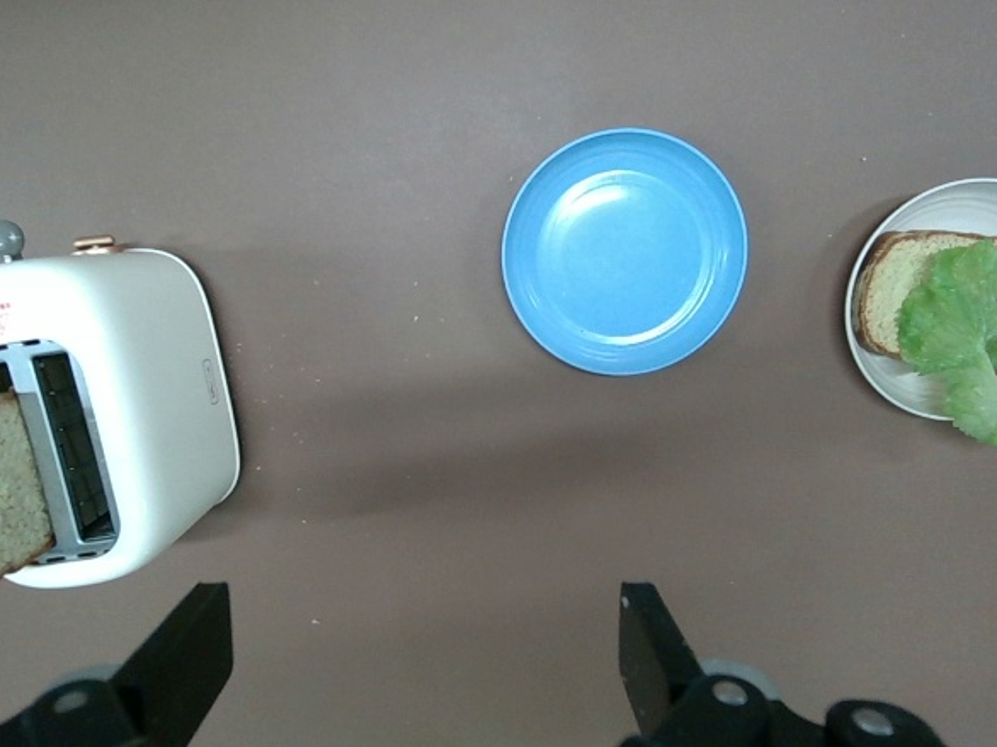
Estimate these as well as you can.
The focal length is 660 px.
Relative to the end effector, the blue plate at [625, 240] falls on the right.
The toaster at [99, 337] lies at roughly four hundred fifteen millimetres from the camera.
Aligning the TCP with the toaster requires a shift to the left.
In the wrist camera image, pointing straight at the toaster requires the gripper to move up.
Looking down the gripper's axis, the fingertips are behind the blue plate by three hundred ninety-three millimetres.
